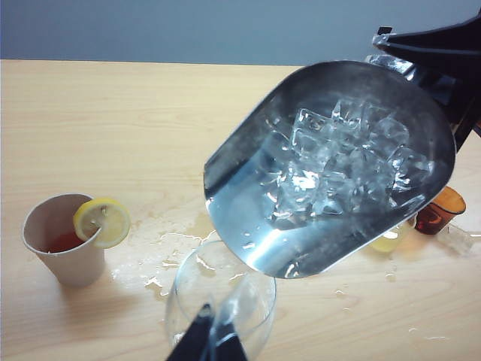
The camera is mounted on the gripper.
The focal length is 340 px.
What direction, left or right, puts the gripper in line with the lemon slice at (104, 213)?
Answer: Left, that's it.
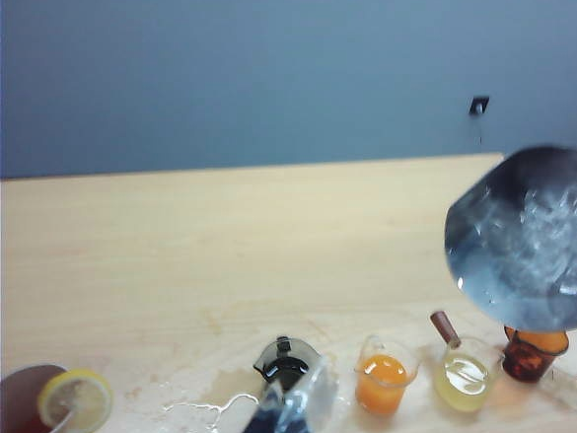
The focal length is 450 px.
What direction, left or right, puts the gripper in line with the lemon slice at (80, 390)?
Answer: Left, that's it.
